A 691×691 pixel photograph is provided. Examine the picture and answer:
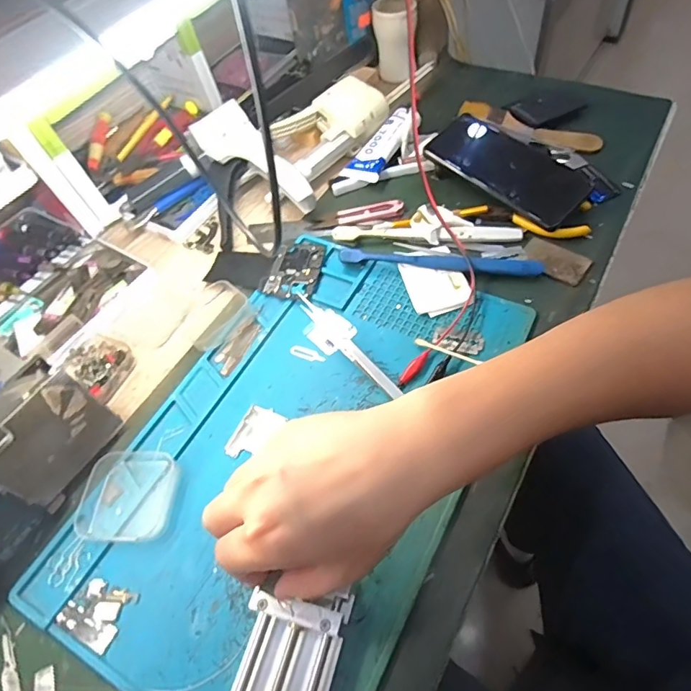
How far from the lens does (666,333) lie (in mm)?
236

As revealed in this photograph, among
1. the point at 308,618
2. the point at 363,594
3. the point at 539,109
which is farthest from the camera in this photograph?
the point at 539,109

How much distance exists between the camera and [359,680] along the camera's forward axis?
27.9 centimetres

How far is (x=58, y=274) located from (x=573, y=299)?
0.494 m

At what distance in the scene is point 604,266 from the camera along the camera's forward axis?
1.364 feet

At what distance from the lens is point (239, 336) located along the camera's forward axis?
0.435m

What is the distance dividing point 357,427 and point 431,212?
29.3 centimetres

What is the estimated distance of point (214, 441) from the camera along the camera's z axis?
382mm

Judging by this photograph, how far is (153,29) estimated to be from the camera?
1.488 ft

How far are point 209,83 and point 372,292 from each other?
35.4 cm

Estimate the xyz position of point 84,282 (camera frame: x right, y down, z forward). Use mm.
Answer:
(-262, -63, 502)

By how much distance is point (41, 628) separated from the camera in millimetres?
324

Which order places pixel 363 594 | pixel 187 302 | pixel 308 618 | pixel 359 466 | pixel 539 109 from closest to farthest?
pixel 359 466
pixel 308 618
pixel 363 594
pixel 187 302
pixel 539 109

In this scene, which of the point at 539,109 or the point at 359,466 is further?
the point at 539,109

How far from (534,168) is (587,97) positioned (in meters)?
0.185

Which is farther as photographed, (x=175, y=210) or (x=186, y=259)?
(x=175, y=210)

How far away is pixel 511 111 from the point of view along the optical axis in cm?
54.7

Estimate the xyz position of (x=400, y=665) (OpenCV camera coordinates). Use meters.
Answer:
(0.034, 0.195, 0.280)

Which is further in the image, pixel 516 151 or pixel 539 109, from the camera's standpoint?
pixel 539 109

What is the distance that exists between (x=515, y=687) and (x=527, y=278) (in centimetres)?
43.5

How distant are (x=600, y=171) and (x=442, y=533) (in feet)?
1.354

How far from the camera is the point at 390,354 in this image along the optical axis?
40.1 centimetres

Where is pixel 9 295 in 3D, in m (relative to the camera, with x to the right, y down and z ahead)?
(-0.321, -0.048, 0.483)
